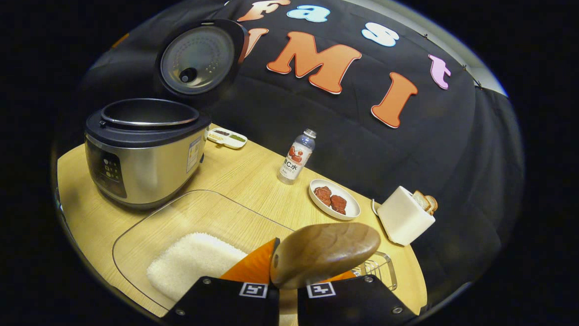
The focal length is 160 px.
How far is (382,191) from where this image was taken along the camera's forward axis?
69.7 centimetres

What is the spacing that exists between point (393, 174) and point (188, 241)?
821mm

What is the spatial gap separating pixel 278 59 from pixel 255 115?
12.87 inches

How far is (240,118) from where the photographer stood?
0.722 metres

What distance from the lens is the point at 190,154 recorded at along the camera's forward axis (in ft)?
0.743

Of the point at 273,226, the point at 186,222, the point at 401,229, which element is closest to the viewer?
the point at 186,222

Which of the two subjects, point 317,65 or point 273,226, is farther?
point 317,65

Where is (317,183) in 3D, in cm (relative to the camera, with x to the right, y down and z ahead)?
(9.8, 8.1, 54.6)

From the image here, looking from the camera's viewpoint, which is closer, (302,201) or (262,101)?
(302,201)

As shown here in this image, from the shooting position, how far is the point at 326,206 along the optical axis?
0.410 meters

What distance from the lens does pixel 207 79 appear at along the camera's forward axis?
25.2 centimetres

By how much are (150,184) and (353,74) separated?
767 mm

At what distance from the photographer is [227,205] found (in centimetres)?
30.2

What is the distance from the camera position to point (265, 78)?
2.067 feet

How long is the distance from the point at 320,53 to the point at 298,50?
0.096 metres

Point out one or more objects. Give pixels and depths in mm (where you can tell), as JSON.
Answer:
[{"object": "clear tray", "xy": [176, 206]}, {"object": "small bottle", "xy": [297, 155], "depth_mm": 455}, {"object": "white toaster", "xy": [403, 217], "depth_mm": 387}, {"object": "wooden spoon", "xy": [324, 251], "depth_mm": 58}, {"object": "cooker", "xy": [145, 147]}, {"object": "little divided dish", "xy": [227, 136], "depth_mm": 618}]

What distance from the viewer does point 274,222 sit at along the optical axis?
0.313 metres

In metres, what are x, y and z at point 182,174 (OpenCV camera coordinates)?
(-0.179, 0.020, 0.223)
